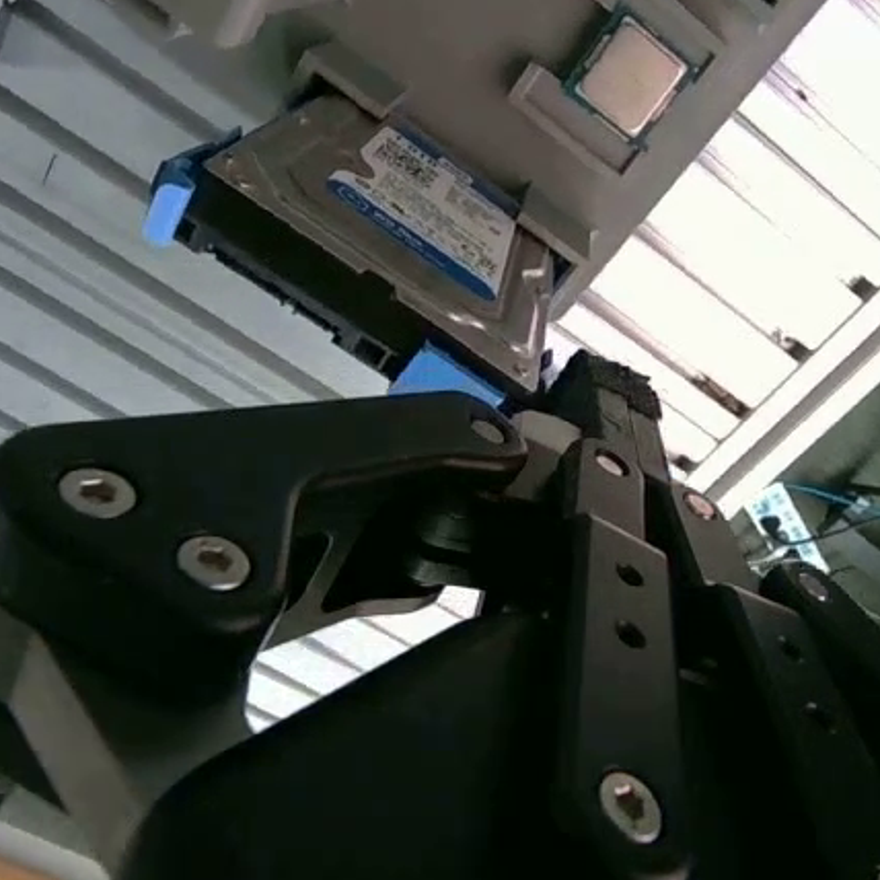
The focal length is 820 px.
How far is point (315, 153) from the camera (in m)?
0.241
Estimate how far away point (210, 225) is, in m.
0.204
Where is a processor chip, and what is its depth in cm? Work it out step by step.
Location: (632, 75)
Opposite edges: (601, 113), (658, 41)
Apparent span = sqrt((658 - 601)^2 + (113 - 41)^2) = 92 px
Real span: about 3.3 cm
Depth = focal length * real span / apparent span = 820 * 3.3 / 92 = 29.4 cm
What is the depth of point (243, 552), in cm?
7.4
